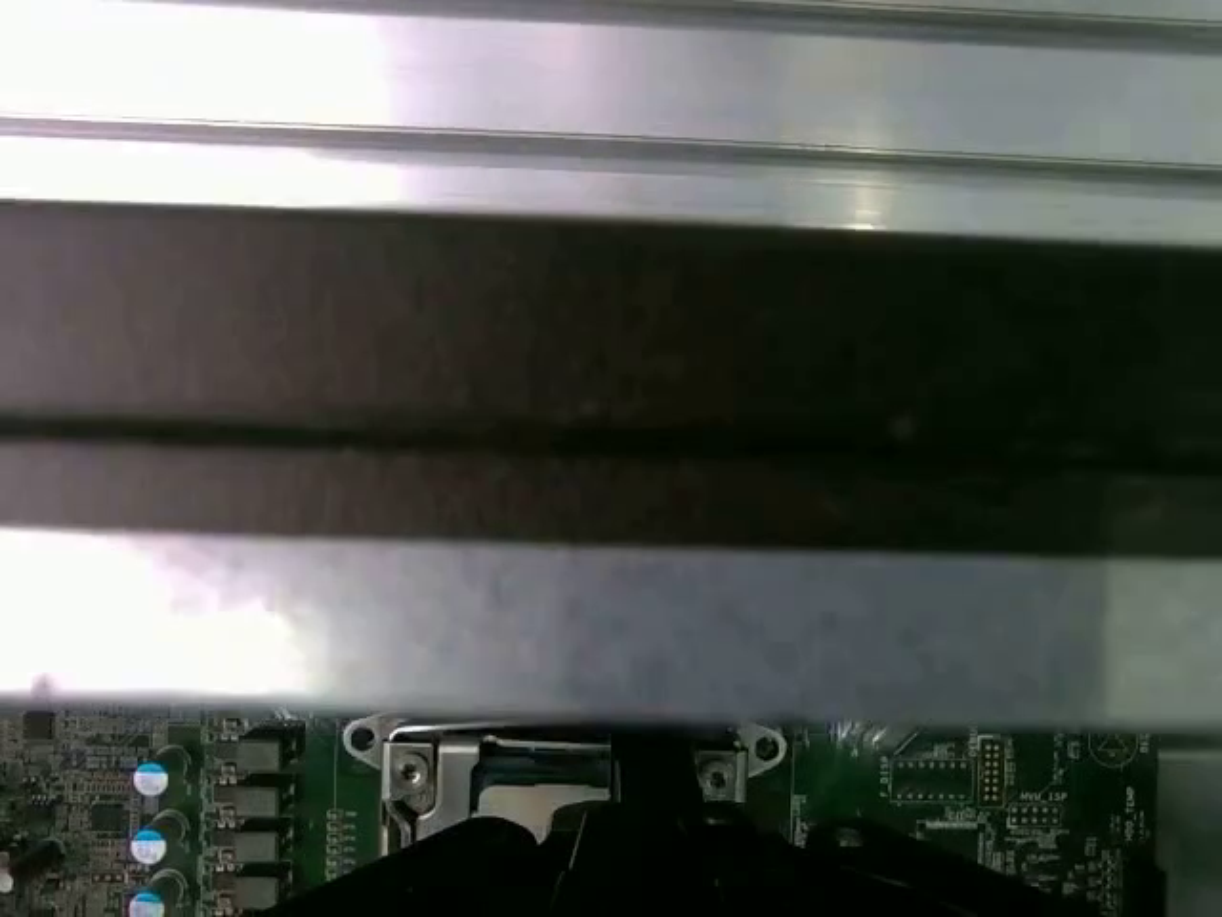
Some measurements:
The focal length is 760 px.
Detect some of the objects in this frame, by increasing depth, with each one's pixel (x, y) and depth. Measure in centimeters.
- green computer motherboard: [245, 812]; 16.8 cm
- aluminum extrusion bar: [1074, 121]; 20.6 cm

